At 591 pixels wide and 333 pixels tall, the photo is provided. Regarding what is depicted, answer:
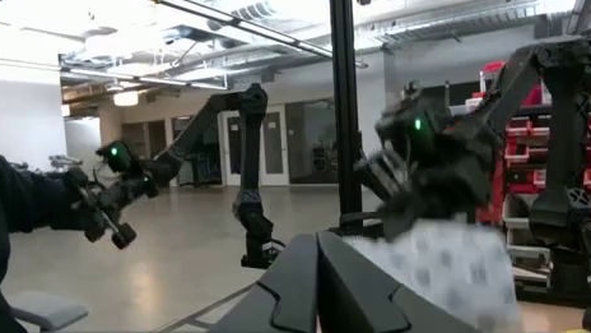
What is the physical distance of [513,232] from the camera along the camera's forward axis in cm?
230.4

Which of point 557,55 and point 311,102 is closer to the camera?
point 557,55

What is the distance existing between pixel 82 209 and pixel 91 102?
5.002m

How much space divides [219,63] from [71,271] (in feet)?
9.803

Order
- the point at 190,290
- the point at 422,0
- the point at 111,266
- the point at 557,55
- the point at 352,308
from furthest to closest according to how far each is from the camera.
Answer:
the point at 422,0, the point at 111,266, the point at 190,290, the point at 557,55, the point at 352,308

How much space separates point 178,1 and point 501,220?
344.9 cm

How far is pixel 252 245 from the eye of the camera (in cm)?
97.6

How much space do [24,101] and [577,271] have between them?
5.341m

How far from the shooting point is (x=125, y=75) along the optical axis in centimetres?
502.5

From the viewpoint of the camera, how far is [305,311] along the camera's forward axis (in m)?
0.063

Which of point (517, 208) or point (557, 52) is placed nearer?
point (557, 52)

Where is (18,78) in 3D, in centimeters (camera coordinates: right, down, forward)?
(-316.5, -100.5, 453.1)

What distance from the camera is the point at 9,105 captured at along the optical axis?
4436 millimetres

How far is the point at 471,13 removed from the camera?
449.9cm

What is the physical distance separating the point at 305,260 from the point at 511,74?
2.057ft

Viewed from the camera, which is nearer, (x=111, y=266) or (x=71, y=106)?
(x=111, y=266)

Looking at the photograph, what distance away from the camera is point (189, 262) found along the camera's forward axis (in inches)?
135.53

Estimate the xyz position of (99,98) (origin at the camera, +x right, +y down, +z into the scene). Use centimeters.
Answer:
(-248.7, -85.7, 511.4)

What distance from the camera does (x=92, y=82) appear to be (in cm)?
502.3

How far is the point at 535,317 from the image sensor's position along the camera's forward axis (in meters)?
0.641

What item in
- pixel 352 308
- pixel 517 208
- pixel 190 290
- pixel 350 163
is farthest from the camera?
pixel 190 290

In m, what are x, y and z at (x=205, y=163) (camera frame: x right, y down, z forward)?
(-1.168, -0.031, 5.290)

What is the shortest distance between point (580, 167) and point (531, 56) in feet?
0.625
